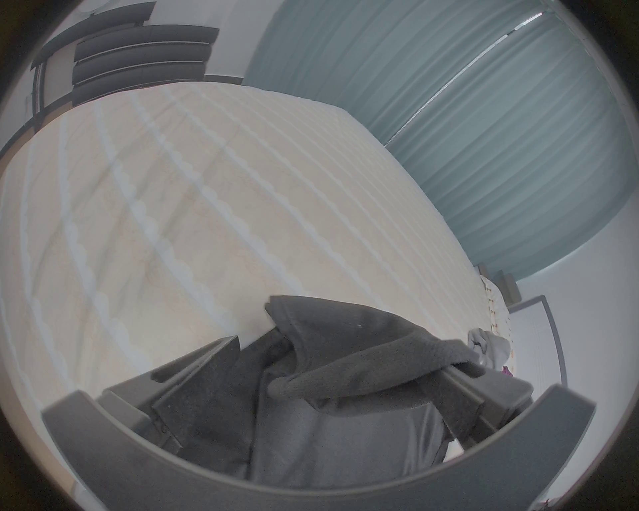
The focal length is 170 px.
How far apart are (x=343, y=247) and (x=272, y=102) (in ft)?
1.569

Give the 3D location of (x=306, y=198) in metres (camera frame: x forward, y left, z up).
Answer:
(0.257, 0.019, 0.089)

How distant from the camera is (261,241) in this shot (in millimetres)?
183

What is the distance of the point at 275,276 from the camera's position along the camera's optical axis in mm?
174

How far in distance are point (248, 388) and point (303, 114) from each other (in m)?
0.647

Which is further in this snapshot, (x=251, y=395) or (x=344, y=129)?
(x=344, y=129)

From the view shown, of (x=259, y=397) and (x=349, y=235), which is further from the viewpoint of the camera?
(x=349, y=235)

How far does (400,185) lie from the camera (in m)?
0.620

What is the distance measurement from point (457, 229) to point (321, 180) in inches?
55.85

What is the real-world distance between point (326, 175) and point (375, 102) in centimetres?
120.8

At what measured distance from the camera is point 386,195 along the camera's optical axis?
462 mm

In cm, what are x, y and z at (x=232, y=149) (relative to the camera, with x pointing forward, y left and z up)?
(21.8, 13.0, 16.0)

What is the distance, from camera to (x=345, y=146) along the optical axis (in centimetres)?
48.2

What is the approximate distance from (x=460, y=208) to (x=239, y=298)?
154.3cm

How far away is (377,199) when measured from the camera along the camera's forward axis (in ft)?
1.337

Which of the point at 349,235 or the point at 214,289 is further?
the point at 349,235

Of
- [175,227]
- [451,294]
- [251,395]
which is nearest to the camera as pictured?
[251,395]

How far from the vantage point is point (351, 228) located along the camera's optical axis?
0.285m

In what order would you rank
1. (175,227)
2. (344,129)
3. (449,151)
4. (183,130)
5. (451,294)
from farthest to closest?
(449,151) > (344,129) > (451,294) > (183,130) > (175,227)

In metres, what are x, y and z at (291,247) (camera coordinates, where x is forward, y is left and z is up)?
(0.201, 0.032, 0.010)

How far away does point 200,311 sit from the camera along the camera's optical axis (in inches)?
4.80

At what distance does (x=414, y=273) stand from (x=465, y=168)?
1.198m

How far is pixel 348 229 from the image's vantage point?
0.279 meters
